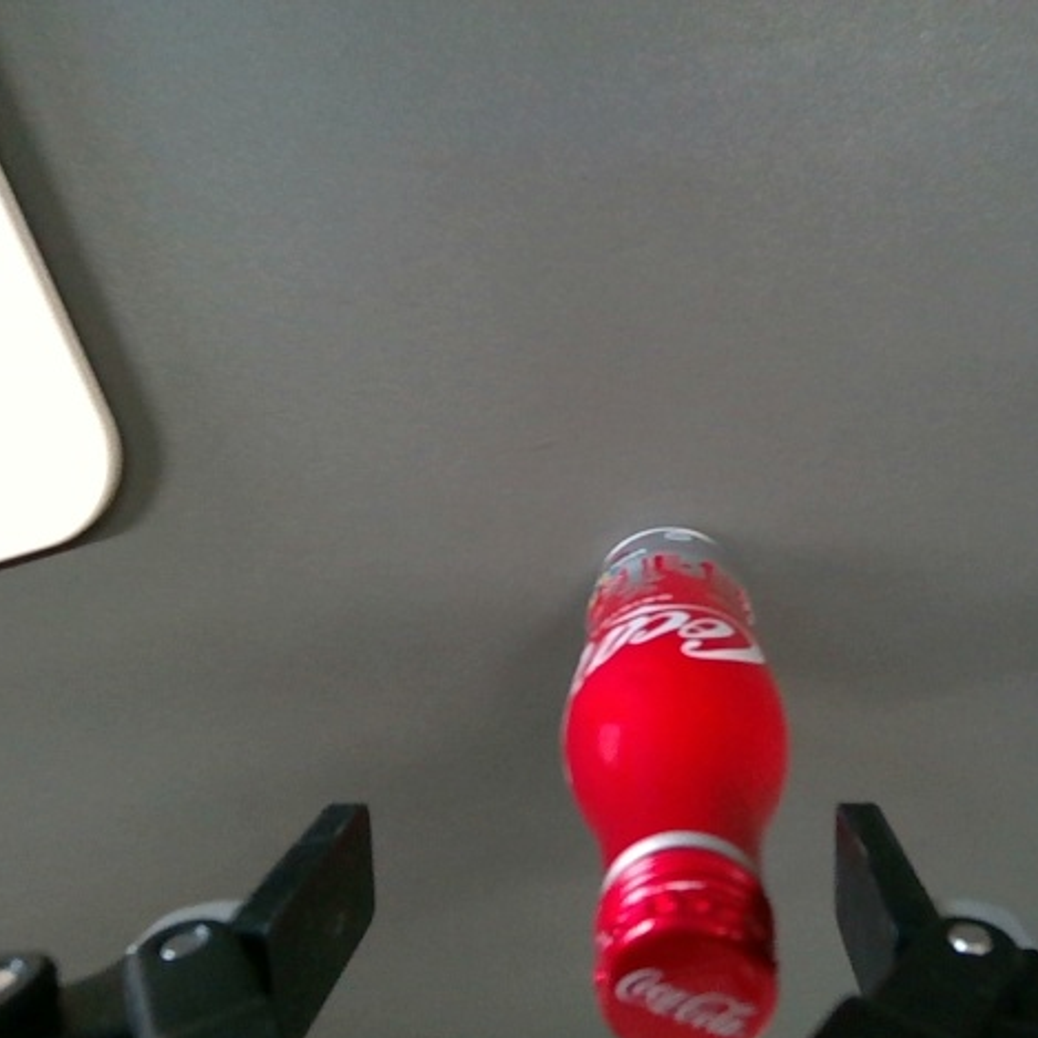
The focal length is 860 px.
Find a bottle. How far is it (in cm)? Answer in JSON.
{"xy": [673, 720], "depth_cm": 15.9}
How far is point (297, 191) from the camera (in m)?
0.271
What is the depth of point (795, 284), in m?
0.280
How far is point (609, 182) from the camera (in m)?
0.272
